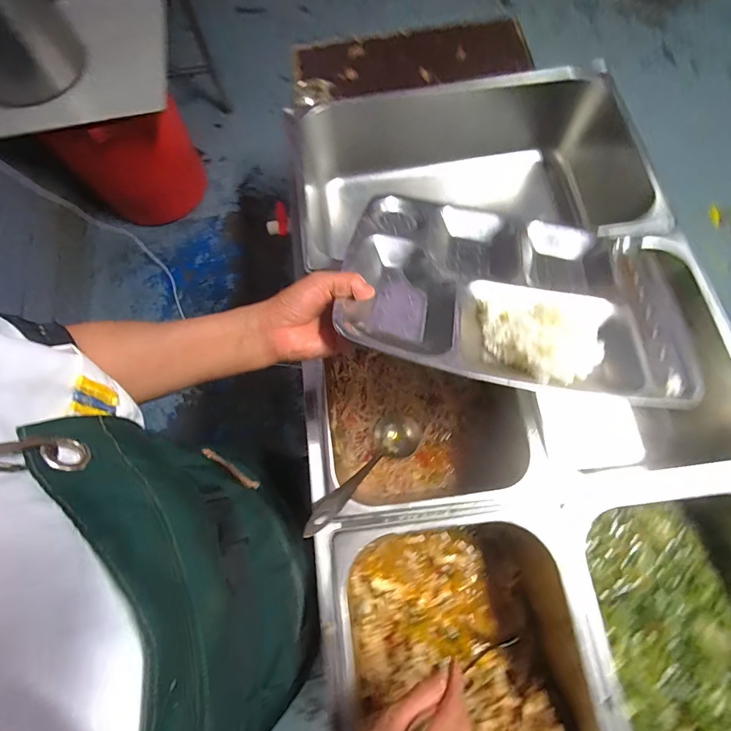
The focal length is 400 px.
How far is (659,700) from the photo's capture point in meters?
0.480

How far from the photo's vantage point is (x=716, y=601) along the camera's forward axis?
0.501 meters

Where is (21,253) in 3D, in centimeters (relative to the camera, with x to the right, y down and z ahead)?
(-129.2, -42.2, 149.4)

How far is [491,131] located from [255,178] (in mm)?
1299

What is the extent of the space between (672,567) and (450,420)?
33.8 cm

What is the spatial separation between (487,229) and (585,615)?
1.465 ft

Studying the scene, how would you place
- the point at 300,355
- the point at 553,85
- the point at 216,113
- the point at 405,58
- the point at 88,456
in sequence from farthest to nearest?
the point at 216,113, the point at 405,58, the point at 553,85, the point at 300,355, the point at 88,456

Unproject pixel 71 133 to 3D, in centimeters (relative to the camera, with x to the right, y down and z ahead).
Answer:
(-89.3, -70.4, 120.8)

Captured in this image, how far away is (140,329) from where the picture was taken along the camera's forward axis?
0.379 metres

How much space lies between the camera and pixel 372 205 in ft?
1.558

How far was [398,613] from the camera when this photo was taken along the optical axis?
1.748ft

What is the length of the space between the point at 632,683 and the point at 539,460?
0.966 ft

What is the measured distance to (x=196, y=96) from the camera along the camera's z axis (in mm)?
1749

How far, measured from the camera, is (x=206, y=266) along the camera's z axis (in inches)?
65.47

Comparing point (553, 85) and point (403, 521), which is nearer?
point (403, 521)

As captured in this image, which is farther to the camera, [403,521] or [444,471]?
[444,471]

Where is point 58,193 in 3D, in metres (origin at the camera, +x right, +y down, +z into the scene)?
(-1.075, -0.603, 1.394)

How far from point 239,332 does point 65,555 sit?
0.742 ft

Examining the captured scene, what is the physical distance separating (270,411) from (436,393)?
99.5 centimetres

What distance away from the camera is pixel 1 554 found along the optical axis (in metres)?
0.162

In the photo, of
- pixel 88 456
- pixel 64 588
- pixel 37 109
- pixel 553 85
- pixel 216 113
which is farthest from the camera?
pixel 216 113

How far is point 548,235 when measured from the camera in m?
0.479
